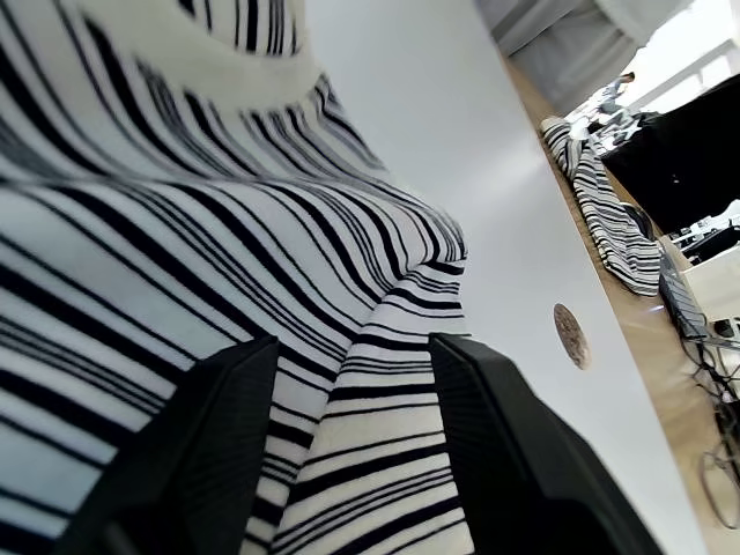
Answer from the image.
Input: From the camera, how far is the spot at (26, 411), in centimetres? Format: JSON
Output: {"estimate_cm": 7.3}
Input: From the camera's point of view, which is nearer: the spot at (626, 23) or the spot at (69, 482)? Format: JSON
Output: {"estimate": "spot at (69, 482)"}
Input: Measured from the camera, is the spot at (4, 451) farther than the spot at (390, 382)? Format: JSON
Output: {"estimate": false}
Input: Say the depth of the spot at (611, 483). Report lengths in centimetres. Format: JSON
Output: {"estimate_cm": 5.6}
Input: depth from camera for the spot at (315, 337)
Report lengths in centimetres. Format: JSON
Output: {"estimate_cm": 12.3}
